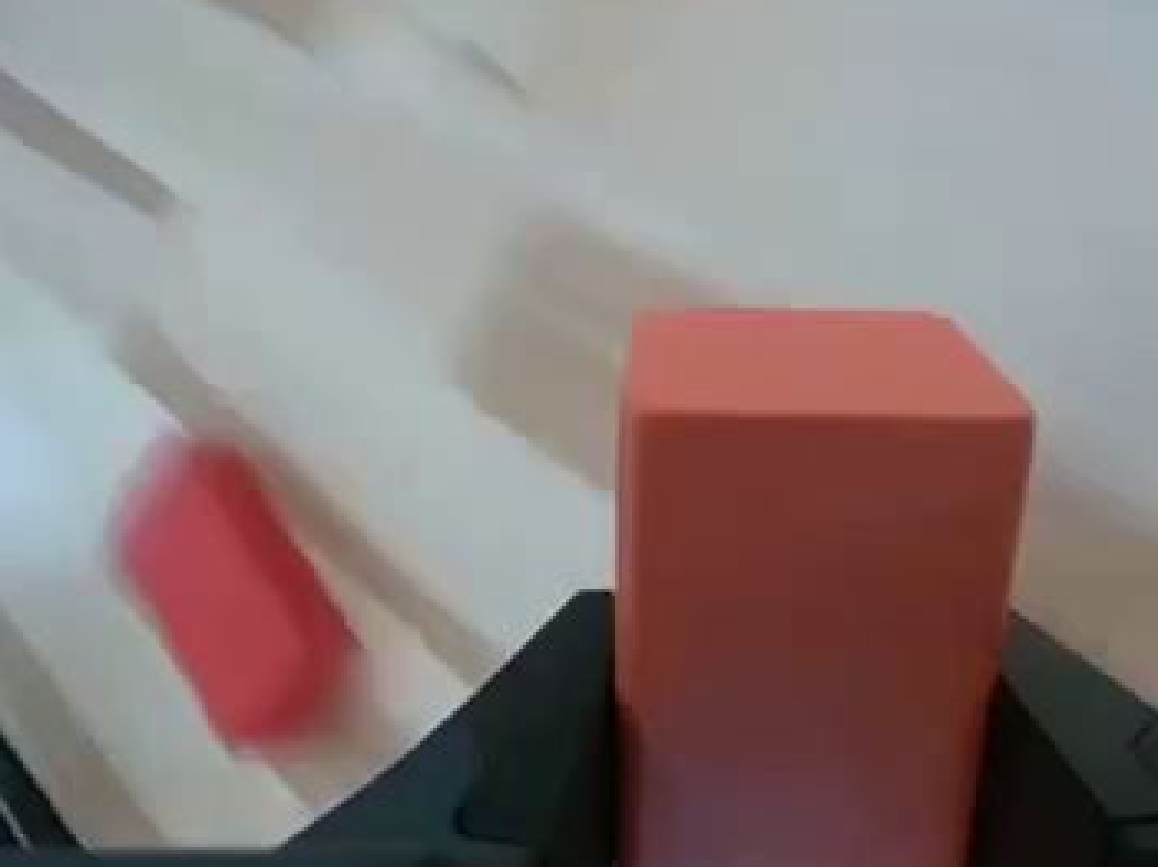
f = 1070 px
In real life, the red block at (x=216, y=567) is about 6 centimeters long.
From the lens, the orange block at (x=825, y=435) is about 7 centimeters away.
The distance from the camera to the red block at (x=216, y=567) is 20 centimeters.
